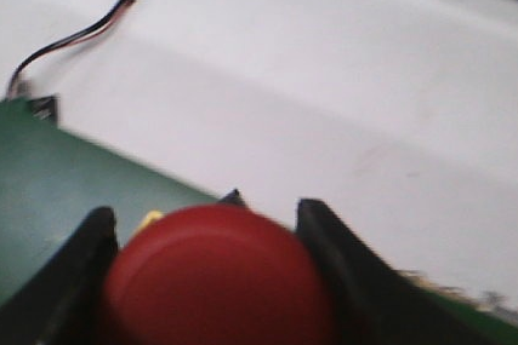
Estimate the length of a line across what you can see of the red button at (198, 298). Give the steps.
Real span ≈ 3.3 cm
Edge pixels: (103, 298), (326, 298)
Apparent span = 326 - 103 = 223 px
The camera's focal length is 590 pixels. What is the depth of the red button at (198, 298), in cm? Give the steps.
Distance from the camera = focal length * real span / apparent span = 590 * 3.3 / 223 = 8.7 cm
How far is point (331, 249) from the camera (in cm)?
9.3
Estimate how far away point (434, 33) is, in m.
0.34
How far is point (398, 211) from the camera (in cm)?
30.4
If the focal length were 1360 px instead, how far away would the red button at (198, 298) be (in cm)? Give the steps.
Distance from the camera = focal length * real span / apparent span = 1360 * 3.3 / 223 = 20.1 cm
